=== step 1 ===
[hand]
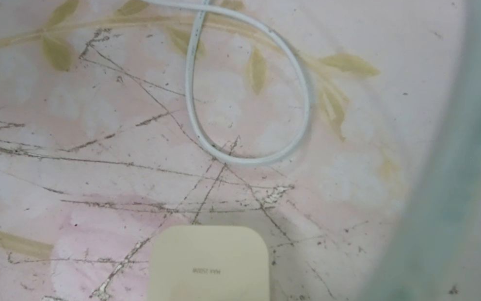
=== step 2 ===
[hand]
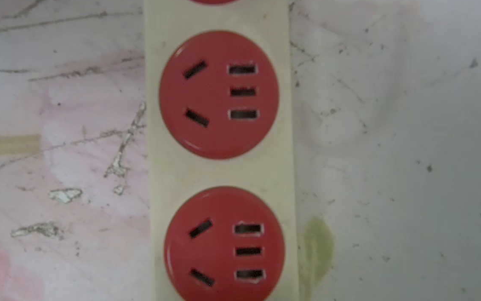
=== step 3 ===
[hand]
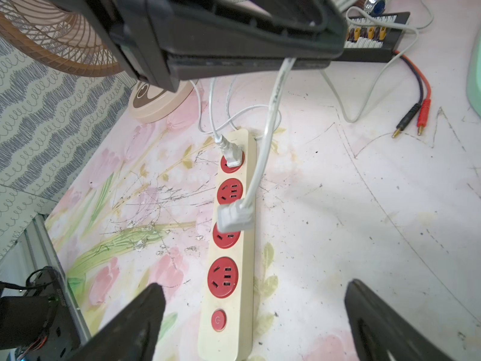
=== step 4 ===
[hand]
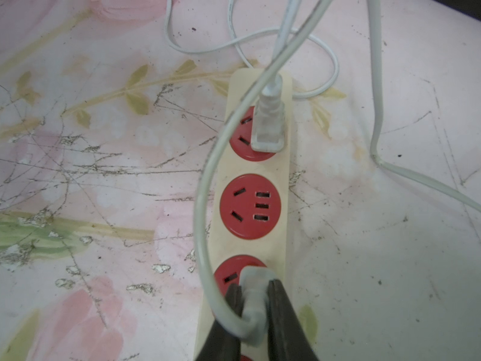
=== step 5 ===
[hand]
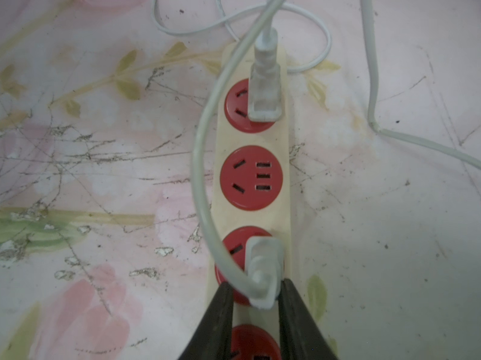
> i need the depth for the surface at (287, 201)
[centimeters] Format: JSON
{"estimate_cm": 11.5}
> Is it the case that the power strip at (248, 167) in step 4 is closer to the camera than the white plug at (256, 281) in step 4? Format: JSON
{"estimate": false}
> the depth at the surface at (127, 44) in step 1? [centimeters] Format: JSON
{"estimate_cm": 19.0}
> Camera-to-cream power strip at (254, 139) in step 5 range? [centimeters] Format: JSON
{"estimate_cm": 12.5}
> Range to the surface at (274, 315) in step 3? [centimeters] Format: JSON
{"estimate_cm": 20.6}
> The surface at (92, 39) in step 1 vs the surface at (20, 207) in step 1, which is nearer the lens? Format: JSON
{"estimate": "surface at (20, 207) in step 1"}
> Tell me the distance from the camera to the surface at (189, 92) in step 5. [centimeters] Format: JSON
{"estimate_cm": 17.2}
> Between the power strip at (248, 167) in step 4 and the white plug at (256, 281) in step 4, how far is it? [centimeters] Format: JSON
{"estimate_cm": 6.2}
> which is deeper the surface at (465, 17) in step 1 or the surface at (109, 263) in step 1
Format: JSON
{"estimate": "surface at (465, 17) in step 1"}
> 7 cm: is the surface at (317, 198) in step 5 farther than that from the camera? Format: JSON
{"estimate": true}
